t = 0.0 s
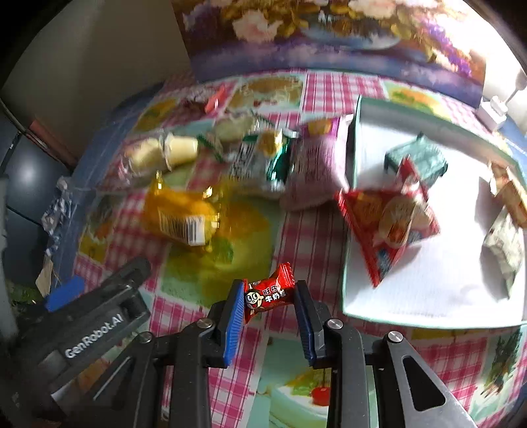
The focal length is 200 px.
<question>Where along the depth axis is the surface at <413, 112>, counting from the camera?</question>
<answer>Roughly 16.3 cm from the viewpoint.</answer>
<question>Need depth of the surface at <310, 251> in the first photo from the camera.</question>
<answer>I'd say 16.7 cm.</answer>
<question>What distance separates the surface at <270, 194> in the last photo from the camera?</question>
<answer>It's 17.3 cm away.</answer>
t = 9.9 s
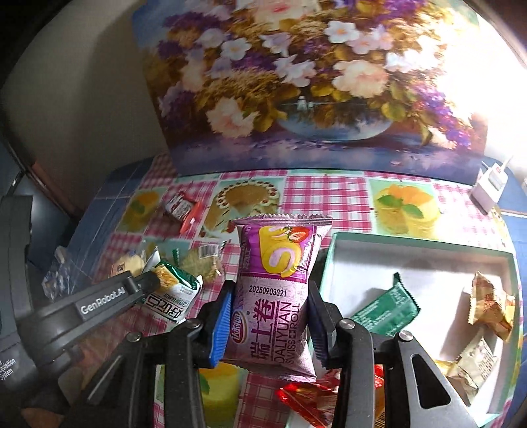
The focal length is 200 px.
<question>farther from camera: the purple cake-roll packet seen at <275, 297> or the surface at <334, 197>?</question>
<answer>That would be the surface at <334, 197>.</answer>
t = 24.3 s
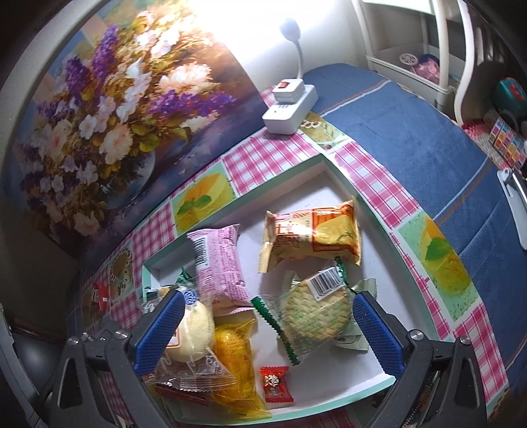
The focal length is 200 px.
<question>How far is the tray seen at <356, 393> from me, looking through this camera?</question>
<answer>I'd estimate 12.4 cm.</answer>
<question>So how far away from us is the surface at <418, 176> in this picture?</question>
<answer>The depth is 17.8 cm.</answer>
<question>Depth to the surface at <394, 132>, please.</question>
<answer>Close to 21.0 cm.</answer>
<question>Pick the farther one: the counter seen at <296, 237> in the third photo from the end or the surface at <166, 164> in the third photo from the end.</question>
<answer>It's the surface at <166, 164> in the third photo from the end.</answer>
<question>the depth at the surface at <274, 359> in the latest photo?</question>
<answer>I'd estimate 17.0 cm.</answer>
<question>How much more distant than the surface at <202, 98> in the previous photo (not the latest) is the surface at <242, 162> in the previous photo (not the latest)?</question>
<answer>Approximately 7.2 cm.</answer>
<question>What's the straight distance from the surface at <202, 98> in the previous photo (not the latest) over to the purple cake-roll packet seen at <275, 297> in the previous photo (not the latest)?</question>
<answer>It's about 31.4 cm.</answer>
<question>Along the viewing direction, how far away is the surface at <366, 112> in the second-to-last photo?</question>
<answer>Its depth is about 21.8 cm.</answer>
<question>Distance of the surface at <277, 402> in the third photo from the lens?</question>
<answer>Estimated at 14.5 cm.</answer>
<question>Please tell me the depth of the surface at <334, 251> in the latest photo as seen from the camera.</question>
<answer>The camera is 16.0 cm from the surface at <334, 251> in the latest photo.</answer>
